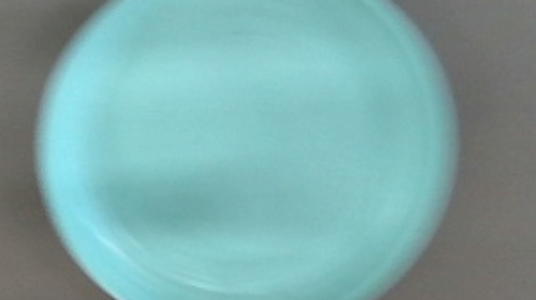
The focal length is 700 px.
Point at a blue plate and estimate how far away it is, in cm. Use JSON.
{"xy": [247, 139], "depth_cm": 35.9}
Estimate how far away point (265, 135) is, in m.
0.359
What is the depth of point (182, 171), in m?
0.364
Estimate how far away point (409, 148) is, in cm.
35.2
